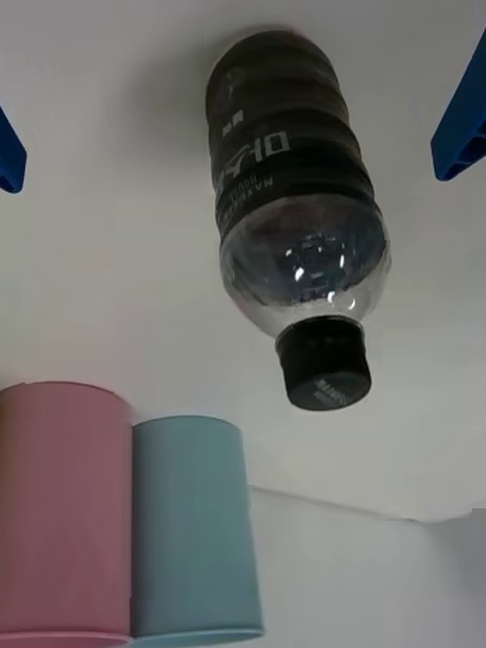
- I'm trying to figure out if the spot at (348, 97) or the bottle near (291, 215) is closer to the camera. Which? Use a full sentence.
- Out of the spot at (348, 97) and the bottle near (291, 215), closest to the camera is the bottle near (291, 215).
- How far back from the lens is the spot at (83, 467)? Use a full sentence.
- Relative to the camera, the spot at (83, 467) sits at a depth of 50.6 cm.
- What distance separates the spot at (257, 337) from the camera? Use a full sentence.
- The picture puts the spot at (257, 337) at a depth of 50.6 cm.
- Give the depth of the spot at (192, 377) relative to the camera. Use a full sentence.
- The estimated depth of the spot at (192, 377) from the camera is 56.0 cm.
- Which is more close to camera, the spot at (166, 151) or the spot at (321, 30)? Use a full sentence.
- Of the spot at (166, 151) and the spot at (321, 30), the shallower in depth is the spot at (321, 30).
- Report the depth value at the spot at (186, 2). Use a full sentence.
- The distance from the camera to the spot at (186, 2) comes out to 25.5 cm.
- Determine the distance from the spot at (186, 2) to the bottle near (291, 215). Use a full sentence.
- The actual distance between the spot at (186, 2) and the bottle near (291, 215) is close to 13.2 cm.
